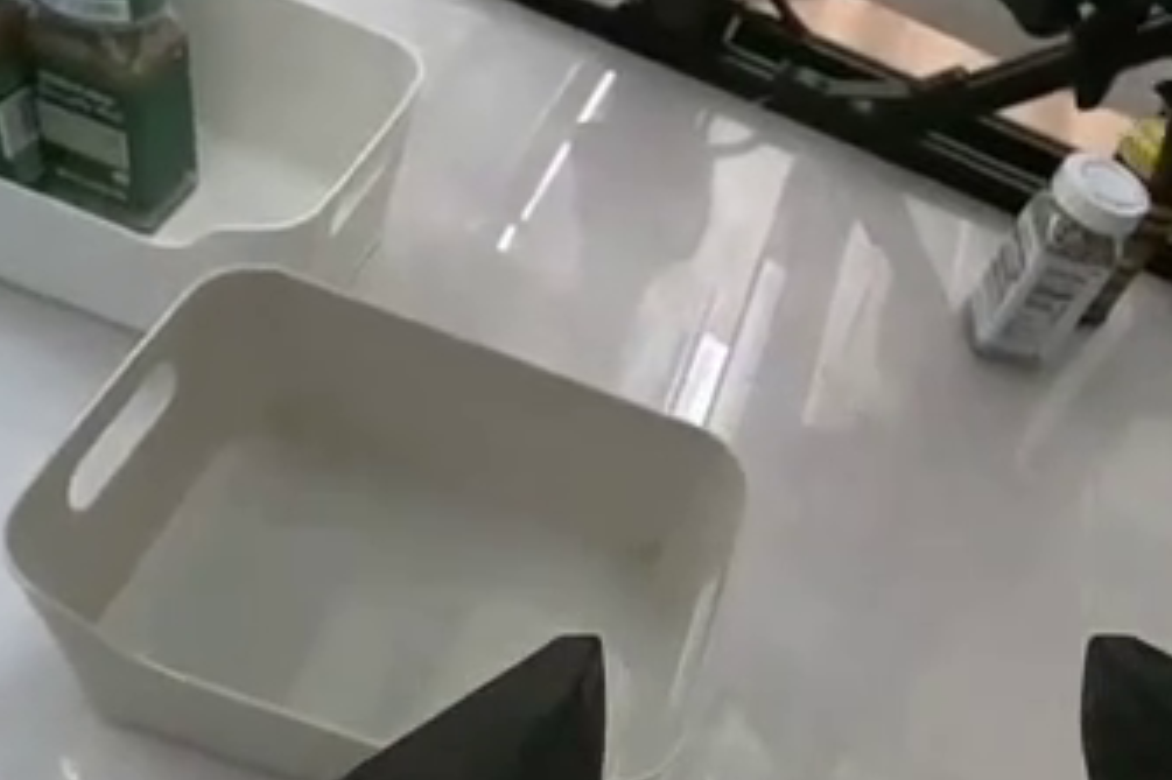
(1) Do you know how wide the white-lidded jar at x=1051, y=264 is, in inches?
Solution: 2.0 inches
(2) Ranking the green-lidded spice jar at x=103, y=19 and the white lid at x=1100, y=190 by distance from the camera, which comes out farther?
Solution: the white lid
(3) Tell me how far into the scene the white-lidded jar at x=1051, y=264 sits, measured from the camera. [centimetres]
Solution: 54.8 centimetres
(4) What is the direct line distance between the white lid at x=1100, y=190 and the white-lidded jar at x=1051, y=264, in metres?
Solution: 0.040 metres
